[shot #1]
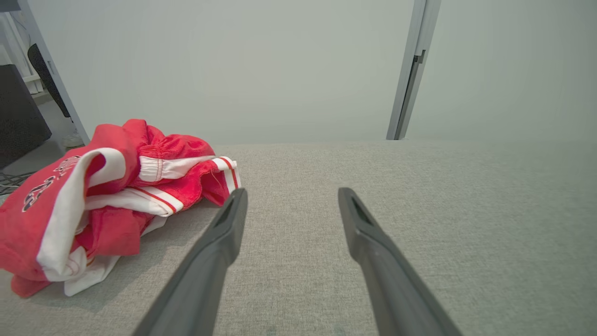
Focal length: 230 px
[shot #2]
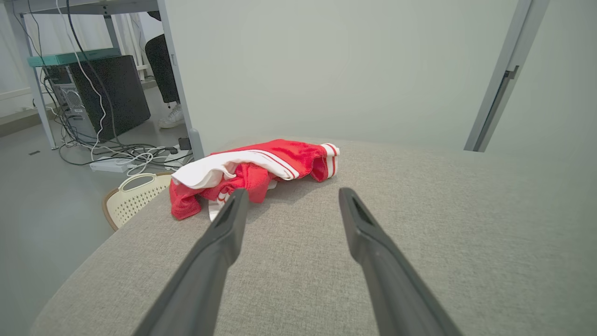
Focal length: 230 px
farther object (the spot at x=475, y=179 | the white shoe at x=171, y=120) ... the white shoe at x=171, y=120
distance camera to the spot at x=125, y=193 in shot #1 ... 0.200 meters
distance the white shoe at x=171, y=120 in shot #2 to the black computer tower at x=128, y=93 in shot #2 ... 0.299 meters
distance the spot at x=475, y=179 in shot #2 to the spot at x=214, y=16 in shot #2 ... 0.789 meters
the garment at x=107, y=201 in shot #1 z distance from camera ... 0.182 meters
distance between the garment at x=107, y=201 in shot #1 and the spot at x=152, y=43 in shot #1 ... 0.586 meters
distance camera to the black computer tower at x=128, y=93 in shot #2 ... 1.455 meters
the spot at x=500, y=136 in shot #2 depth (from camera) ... 0.671 meters
